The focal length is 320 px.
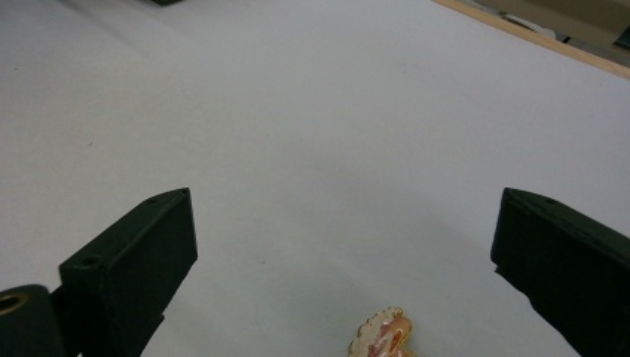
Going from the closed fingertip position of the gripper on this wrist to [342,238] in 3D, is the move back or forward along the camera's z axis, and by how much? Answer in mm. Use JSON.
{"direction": "forward", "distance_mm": 42}

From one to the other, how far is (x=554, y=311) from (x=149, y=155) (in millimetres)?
176

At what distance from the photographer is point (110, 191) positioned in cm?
15.3

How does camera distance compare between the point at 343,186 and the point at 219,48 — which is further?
the point at 219,48

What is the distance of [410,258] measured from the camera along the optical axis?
0.152 metres

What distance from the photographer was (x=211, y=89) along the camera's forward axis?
0.211 meters

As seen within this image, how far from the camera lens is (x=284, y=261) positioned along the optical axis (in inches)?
5.62

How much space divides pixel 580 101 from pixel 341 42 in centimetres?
20.2

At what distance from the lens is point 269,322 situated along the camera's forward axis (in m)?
0.126

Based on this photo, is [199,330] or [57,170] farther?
[57,170]

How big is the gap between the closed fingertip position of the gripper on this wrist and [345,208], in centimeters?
5.4

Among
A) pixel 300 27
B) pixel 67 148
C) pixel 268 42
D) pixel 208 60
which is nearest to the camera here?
pixel 67 148

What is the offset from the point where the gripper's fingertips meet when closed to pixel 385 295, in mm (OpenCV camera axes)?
(22, 44, 27)

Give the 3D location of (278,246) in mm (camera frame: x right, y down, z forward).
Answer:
(-16, 31, 147)

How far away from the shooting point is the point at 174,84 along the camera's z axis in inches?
8.26

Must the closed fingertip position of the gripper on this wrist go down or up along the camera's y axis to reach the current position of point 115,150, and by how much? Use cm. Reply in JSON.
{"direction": "up", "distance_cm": 2.1}

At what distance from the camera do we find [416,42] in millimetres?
292

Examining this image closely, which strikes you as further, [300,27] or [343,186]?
[300,27]

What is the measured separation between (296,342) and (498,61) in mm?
292

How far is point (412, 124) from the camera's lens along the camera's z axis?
0.216 metres

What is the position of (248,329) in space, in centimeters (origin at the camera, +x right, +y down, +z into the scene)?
(-2.5, 5.8, 12.3)

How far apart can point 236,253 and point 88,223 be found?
0.067 meters

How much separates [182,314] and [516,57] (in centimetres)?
33.9

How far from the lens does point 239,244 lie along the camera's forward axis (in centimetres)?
14.5

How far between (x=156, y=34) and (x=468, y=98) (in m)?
0.242

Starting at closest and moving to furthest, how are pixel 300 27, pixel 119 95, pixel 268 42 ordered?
pixel 119 95
pixel 268 42
pixel 300 27

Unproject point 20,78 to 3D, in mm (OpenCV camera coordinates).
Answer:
(-178, -60, 194)
